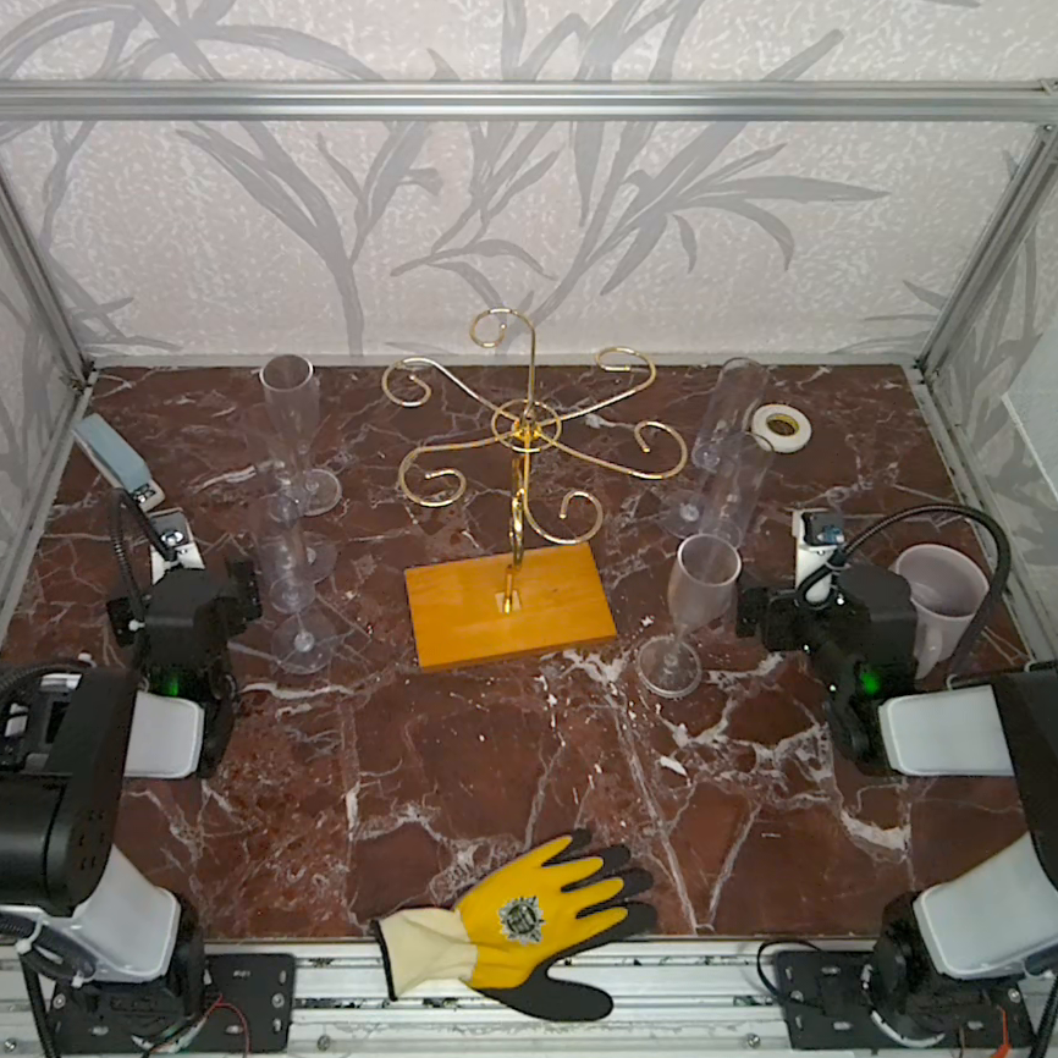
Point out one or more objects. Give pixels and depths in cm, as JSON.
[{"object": "clear wine glass", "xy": [733, 446], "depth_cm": 102.2}, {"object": "clear wine glass", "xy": [292, 556], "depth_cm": 84.0}, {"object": "clear wine glass", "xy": [731, 466], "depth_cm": 97.6}, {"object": "yellow wooden rack base", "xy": [463, 612], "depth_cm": 97.7}, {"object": "white tape roll", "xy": [793, 444], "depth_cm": 115.1}, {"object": "aluminium front rail", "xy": [356, 1006], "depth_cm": 76.6}]
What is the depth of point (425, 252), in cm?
115.1
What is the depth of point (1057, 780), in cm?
48.2
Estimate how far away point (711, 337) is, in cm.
126.2
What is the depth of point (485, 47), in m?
0.94
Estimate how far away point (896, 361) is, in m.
1.28
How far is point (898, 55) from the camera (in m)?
0.96
